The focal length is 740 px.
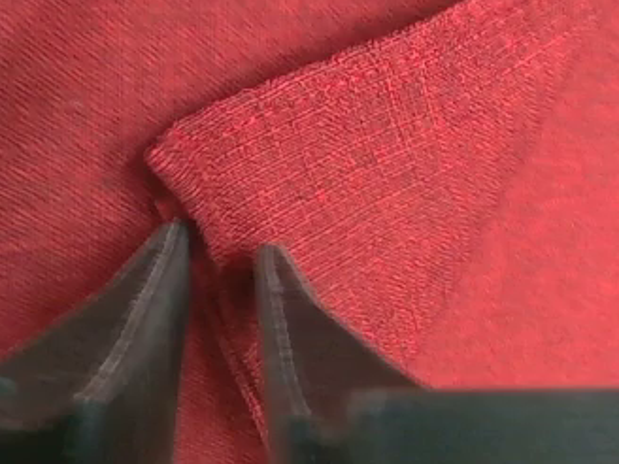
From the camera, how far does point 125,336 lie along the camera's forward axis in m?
0.094

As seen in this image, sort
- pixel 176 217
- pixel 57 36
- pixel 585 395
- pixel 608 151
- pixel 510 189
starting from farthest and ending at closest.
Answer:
pixel 608 151
pixel 510 189
pixel 176 217
pixel 57 36
pixel 585 395

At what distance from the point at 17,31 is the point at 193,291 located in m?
0.063

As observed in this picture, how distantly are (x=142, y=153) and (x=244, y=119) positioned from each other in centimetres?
2.2

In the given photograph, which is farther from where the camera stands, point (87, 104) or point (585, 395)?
point (87, 104)

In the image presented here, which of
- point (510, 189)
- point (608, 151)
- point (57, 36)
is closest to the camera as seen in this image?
point (57, 36)

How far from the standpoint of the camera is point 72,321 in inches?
3.90

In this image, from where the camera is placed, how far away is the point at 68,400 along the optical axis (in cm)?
7.2

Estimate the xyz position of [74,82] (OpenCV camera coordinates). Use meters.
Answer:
(-0.045, -0.028, 0.135)

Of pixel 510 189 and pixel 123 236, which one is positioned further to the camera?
pixel 510 189

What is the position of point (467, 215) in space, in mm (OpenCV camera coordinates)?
(40, -4, 192)

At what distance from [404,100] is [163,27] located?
5.9 centimetres

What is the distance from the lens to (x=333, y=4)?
15.9 cm

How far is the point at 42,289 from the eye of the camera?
0.144 meters

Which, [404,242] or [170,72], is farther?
[404,242]

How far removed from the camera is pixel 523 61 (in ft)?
0.612

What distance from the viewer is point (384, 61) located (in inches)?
6.46

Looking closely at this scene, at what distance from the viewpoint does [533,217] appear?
21.7 cm

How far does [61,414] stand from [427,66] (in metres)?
0.128

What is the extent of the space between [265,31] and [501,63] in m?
0.064

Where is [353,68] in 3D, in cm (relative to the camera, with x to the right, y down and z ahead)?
(1.0, -3.6, 16.1)

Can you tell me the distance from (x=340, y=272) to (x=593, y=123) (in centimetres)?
9.6

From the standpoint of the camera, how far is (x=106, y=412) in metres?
0.068
